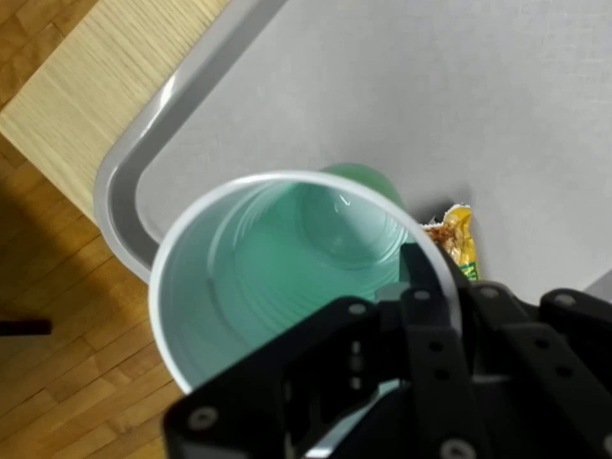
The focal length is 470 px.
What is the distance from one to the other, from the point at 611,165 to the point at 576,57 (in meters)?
0.070

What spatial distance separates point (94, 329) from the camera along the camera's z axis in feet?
4.119

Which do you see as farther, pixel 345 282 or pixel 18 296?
pixel 18 296

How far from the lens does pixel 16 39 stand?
40.65 inches

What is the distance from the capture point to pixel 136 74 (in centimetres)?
29.9

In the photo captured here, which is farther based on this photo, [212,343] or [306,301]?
[306,301]

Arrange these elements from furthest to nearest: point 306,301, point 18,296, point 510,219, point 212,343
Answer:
1. point 18,296
2. point 510,219
3. point 306,301
4. point 212,343

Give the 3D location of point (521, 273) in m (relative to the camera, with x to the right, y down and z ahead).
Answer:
(0.145, 0.030, 0.303)

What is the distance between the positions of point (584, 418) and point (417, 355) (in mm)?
30

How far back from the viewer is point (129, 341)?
4.112ft

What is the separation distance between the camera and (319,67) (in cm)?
28.0

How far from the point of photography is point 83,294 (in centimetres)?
122.6

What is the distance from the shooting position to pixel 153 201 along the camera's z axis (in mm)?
322

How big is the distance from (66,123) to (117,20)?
0.075 meters

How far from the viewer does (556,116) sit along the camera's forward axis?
269mm

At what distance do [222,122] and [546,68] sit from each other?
0.652 ft

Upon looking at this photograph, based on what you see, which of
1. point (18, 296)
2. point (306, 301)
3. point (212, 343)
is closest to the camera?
point (212, 343)

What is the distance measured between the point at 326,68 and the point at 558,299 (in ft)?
0.677

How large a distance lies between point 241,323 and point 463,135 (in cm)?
17.9

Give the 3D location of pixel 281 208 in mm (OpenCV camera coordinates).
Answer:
(-12, -10, 228)

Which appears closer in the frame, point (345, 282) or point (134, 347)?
point (345, 282)

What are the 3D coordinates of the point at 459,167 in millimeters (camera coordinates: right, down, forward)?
(97, -39, 287)

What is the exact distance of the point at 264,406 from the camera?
3.49 inches
